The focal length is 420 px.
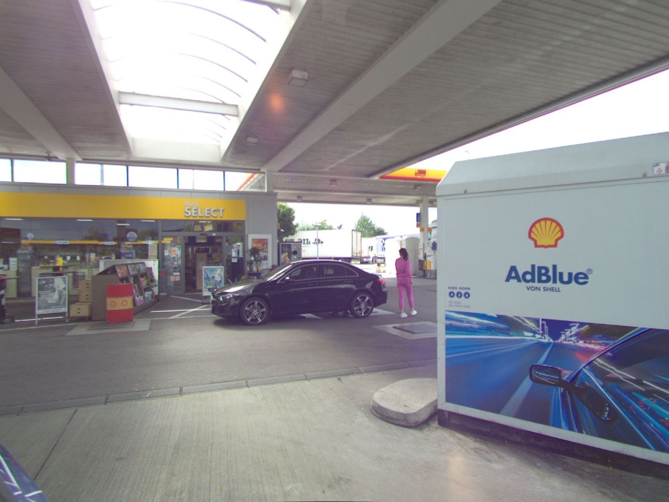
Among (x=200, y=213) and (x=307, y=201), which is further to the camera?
(x=307, y=201)

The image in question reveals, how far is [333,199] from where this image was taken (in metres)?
27.3

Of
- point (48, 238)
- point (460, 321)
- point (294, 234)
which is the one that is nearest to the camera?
point (460, 321)

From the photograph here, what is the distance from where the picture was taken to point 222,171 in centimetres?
1695

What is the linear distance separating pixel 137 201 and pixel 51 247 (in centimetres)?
1067

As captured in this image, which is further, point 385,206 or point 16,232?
point 385,206

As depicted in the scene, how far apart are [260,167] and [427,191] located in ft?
37.2

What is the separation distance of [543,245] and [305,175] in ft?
51.4

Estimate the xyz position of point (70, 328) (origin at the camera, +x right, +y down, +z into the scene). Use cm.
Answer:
(-593, 168, 932)

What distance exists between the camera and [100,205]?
14931mm

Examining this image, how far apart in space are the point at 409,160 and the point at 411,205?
15530mm

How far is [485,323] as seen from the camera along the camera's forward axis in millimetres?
9249

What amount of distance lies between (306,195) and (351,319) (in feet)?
51.6

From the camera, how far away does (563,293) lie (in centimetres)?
310

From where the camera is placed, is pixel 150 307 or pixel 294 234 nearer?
pixel 150 307

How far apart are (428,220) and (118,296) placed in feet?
65.6

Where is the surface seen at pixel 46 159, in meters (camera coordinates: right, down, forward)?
(-10.25, -3.17, 14.73)

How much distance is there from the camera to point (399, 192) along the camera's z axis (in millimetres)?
24590

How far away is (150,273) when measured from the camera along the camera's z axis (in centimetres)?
1376

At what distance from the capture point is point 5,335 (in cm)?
867

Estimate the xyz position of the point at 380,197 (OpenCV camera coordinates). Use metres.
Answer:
(2.82, -3.18, 25.36)

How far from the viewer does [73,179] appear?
1476 centimetres

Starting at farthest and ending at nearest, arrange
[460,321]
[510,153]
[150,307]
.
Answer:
[150,307] > [460,321] > [510,153]
